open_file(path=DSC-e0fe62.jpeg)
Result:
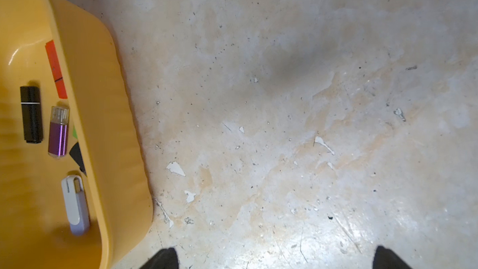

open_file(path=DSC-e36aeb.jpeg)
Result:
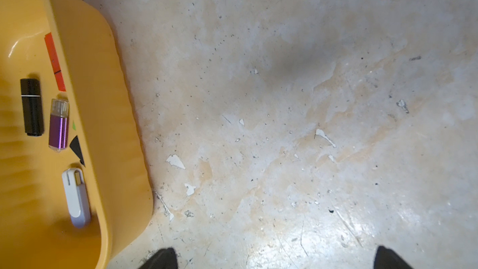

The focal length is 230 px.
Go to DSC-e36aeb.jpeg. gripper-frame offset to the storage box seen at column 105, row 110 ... 133 millimetres left; 21 millimetres up; 111 millimetres forward
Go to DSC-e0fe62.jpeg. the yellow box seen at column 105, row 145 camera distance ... 180 millimetres
